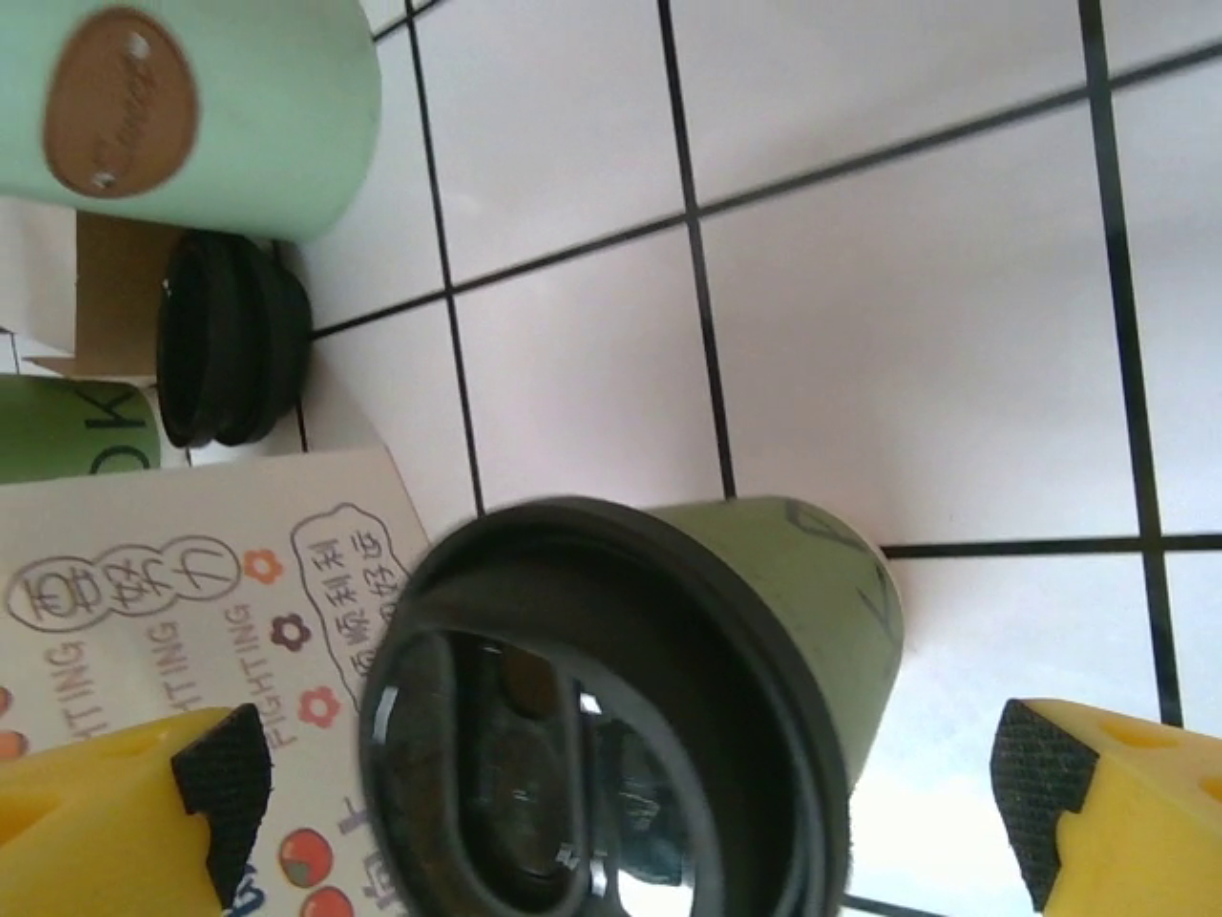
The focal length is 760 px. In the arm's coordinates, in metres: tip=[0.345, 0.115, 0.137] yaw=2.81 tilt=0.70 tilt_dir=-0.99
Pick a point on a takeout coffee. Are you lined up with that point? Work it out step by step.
Takeout coffee: at (764, 612)
Spot straight below the gripper: (651, 728)
Gap right in the picture ≈ 0.007 m
Gap up in the picture ≈ 0.012 m
Picture right, in the arm's axes = (cos(yaw), sin(yaw)) = (cos(2.81), sin(2.81)) = (-0.946, 0.326)
Picture up, in the arm's axes = (-sin(yaw), cos(yaw)) = (-0.326, -0.946)
Move = gap right × picture right + gap up × picture up = 0.007 × (-0.946, 0.326) + 0.012 × (-0.326, -0.946) = (-0.011, -0.009) m
New position = tip + move = (0.345, 0.115) + (-0.011, -0.009) = (0.334, 0.106) m
Length of the move = √((-0.011)² + (-0.009)²) = 0.014 m
Lined up (within 0.02 m)? 0.014 < 0.02, so yes
